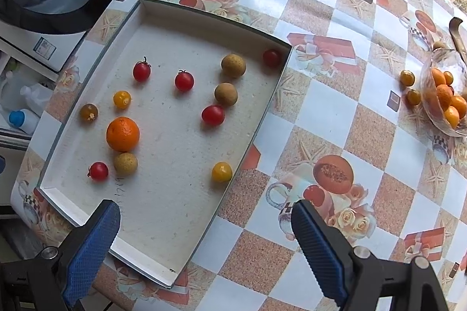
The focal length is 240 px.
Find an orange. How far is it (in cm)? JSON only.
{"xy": [122, 131], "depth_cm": 24.5}
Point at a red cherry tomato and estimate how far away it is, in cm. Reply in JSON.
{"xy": [213, 115], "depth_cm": 24.9}
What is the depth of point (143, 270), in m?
0.22
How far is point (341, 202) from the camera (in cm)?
23.4
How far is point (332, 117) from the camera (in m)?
0.25
